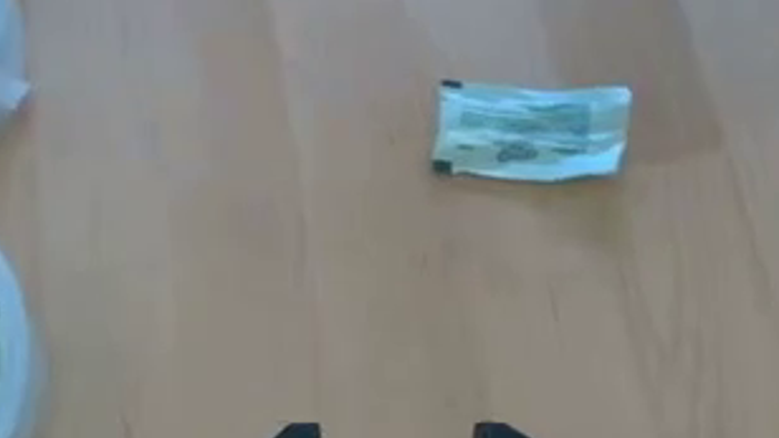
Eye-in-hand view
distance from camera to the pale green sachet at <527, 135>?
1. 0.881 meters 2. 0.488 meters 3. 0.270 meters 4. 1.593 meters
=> 3
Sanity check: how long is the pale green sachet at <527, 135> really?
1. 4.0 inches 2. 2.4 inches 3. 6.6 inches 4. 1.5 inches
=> 2
